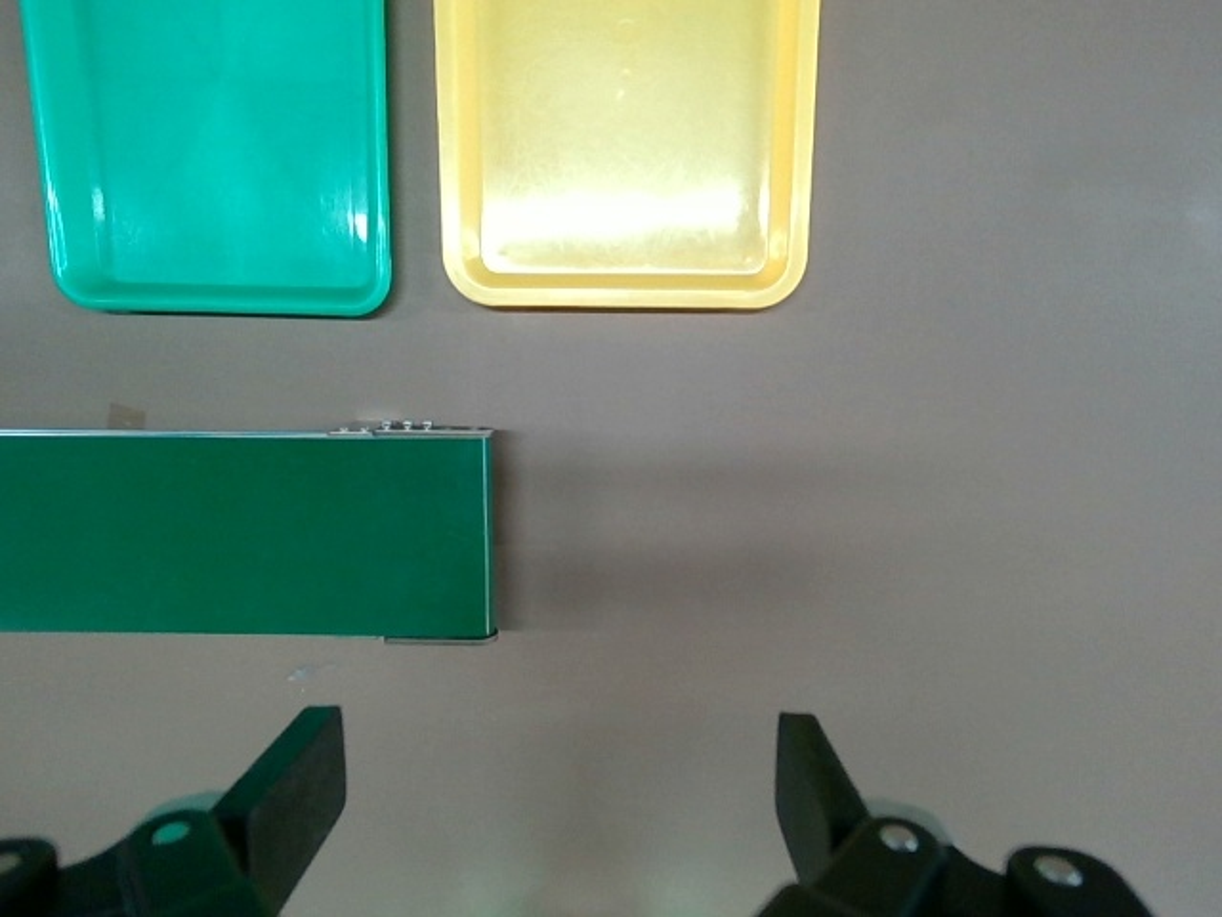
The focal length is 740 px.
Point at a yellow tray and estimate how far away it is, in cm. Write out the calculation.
Location: (621, 287)
Edge pixels: (440, 155), (812, 155)
Size in pixels = 812 − 440 = 372 px
True size ≈ 26.9 cm
Depth = focal length × true size ÷ size in pixels = 740 × 26.9 ÷ 372 = 53.5 cm
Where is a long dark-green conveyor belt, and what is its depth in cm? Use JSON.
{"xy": [249, 535], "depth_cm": 53.2}
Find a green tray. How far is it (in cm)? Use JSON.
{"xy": [220, 297], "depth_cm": 54.9}
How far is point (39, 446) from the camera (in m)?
0.521
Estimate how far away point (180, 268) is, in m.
0.565
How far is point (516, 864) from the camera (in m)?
0.657
